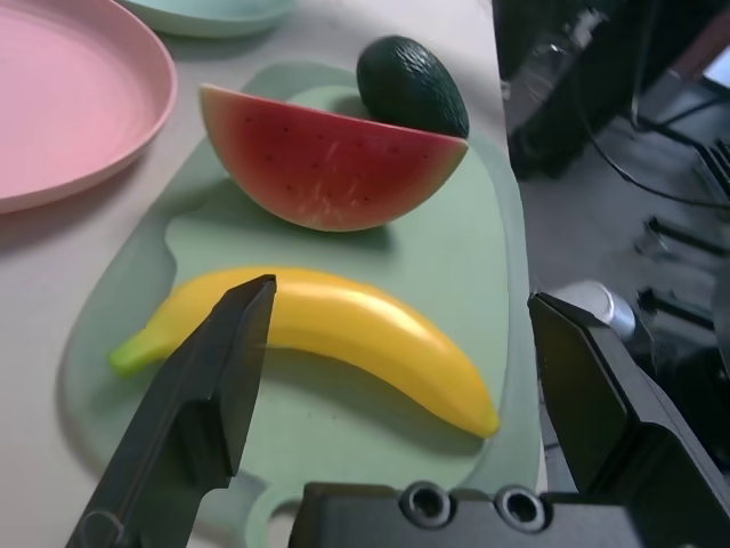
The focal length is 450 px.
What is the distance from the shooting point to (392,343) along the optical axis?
0.605ft

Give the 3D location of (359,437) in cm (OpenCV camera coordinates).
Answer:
(-0.2, 6.9, 19.3)

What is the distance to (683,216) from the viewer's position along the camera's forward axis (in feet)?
5.638

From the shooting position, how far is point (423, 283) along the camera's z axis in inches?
10.22

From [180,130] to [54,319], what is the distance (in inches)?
5.39

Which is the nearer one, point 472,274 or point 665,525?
point 665,525

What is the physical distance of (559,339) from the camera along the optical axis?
107mm

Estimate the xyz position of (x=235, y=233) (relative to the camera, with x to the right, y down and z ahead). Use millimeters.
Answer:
(-68, -23, 238)

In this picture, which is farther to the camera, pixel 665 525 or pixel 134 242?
pixel 134 242

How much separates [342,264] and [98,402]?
131 mm

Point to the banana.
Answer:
[331, 337]

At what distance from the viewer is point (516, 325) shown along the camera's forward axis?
0.260 metres

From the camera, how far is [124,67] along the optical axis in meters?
0.272

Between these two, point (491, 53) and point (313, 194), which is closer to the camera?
point (313, 194)

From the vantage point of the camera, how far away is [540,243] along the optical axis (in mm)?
1375

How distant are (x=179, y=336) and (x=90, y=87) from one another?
18.5 centimetres

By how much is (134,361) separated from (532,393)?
0.617 ft

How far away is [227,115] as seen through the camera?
19.3cm
